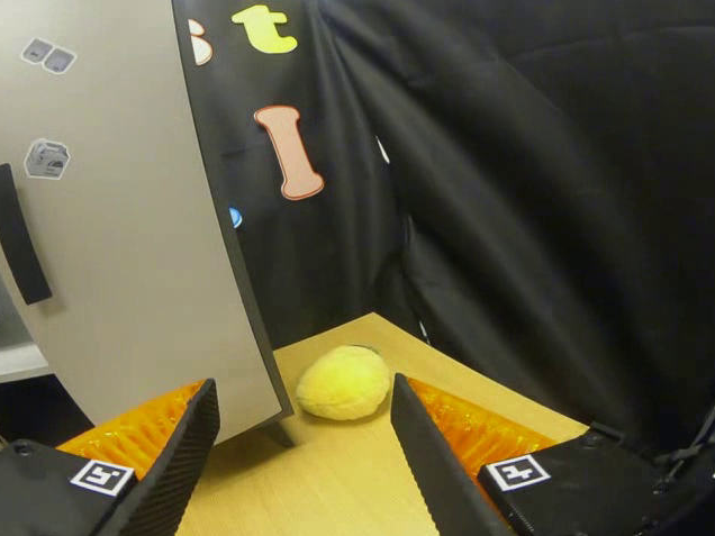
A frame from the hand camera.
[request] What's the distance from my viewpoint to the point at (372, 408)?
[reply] About 67.2 centimetres.
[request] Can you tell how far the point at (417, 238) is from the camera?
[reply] 114.5 centimetres.
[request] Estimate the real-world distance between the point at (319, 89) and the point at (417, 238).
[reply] Looks like 62.8 centimetres.
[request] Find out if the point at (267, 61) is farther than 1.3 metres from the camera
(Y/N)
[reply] N
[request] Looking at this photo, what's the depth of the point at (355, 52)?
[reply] Around 96.2 centimetres.
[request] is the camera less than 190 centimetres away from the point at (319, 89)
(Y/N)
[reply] Y
